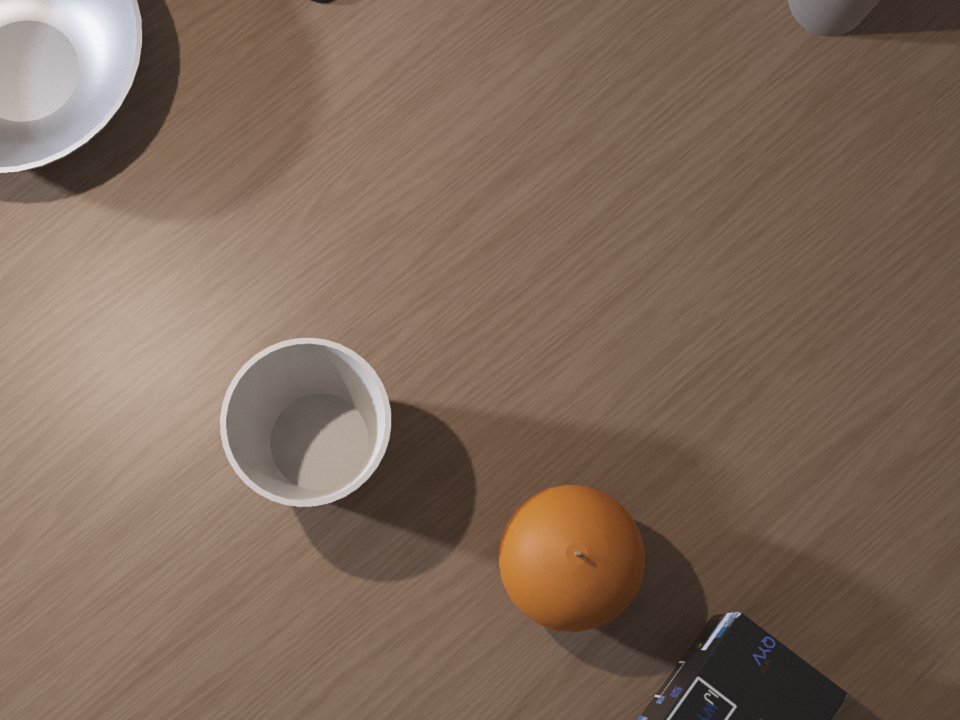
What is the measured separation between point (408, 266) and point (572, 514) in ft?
0.603

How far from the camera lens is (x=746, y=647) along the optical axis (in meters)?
0.695

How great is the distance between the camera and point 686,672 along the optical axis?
0.722 meters

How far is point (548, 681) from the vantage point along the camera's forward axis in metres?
0.767

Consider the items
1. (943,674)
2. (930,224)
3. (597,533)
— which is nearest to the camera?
(597,533)

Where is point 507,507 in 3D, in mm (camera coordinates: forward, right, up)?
(785, 15, -82)

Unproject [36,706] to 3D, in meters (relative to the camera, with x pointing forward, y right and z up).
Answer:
(0.760, -0.238, -0.186)

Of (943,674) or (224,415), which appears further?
(943,674)

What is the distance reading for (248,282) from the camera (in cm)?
80.8

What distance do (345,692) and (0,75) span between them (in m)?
0.407

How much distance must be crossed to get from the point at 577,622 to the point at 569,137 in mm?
285

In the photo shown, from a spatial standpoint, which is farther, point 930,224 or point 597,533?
point 930,224

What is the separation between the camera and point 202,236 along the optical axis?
813mm

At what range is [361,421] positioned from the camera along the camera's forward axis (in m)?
0.789

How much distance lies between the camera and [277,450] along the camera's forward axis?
785 mm

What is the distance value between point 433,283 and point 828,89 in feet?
0.857

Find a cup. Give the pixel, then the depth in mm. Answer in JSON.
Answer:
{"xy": [305, 422], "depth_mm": 789}

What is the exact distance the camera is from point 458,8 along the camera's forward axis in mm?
844
